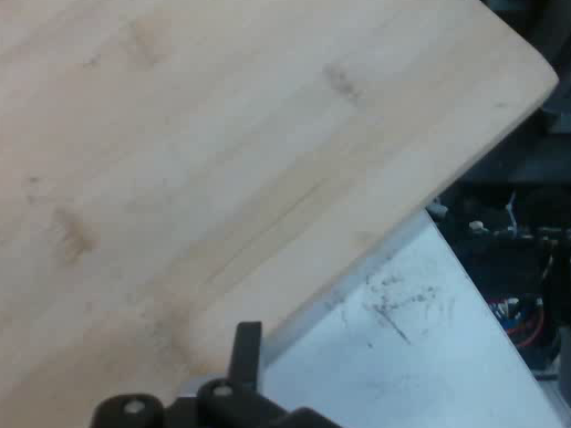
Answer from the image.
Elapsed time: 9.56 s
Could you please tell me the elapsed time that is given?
9.56 s
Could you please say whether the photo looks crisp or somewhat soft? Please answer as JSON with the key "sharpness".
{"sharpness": "somewhat soft"}
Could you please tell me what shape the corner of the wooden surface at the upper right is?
Rounded
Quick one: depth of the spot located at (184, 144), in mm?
281
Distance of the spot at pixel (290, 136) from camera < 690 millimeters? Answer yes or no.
yes
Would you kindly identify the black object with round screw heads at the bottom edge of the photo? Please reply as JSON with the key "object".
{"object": "robot gripper"}
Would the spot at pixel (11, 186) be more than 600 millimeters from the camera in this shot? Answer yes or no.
no
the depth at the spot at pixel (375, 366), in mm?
263
